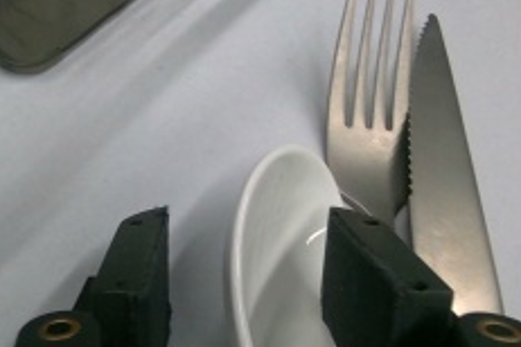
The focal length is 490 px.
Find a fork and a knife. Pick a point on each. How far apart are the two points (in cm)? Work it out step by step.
Fork: at (366, 143), depth ≈ 13.2 cm
Knife: at (449, 228), depth ≈ 12.0 cm
Difference across the image ≈ 2.8 cm
Depth difference = 13.2 - 12.0 = 1.2 cm
Total distance = √(difference across the image² + depth difference²) = √(2.8² + 1.2²) = 3.0 cm
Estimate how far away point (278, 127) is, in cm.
13.7
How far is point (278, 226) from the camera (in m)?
0.095
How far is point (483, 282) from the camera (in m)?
0.116
